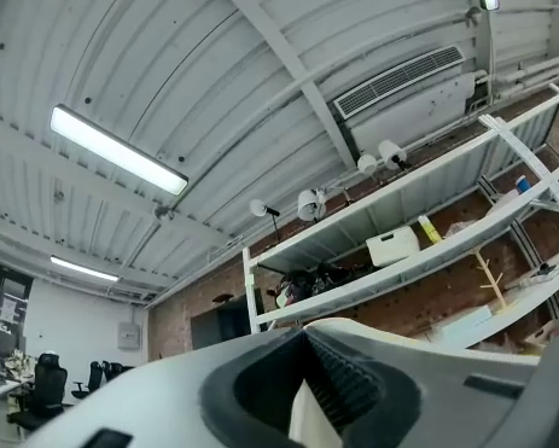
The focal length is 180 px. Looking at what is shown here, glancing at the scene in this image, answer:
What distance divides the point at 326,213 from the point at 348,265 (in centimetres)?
65.4

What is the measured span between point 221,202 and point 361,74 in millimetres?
1961

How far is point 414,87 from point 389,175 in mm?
850

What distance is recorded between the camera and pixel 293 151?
1817mm

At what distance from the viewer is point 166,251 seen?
9.135 ft

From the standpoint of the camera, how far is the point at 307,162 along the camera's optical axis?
194.4cm

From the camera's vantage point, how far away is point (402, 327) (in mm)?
1044

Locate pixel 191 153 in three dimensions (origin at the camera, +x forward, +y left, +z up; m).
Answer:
(1.626, 0.836, 0.665)

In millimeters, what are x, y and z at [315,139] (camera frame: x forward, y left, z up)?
(1732, -347, 854)

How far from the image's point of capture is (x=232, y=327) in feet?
4.91

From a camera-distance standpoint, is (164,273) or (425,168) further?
(164,273)

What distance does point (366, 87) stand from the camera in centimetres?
113.5

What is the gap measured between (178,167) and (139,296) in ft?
12.47

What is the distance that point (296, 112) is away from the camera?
4.904 feet

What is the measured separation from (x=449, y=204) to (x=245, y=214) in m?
2.26

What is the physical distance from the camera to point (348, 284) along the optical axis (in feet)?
2.79

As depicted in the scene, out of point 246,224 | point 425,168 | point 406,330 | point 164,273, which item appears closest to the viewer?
point 425,168

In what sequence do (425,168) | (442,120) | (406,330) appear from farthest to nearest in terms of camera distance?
(442,120) → (406,330) → (425,168)

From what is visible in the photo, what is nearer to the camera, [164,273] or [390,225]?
[390,225]

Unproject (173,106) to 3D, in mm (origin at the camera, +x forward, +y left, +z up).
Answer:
(1259, 863, 943)

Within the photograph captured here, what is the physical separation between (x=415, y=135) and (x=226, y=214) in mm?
2335

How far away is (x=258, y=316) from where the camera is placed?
1.11m

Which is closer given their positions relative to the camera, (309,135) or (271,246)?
(309,135)
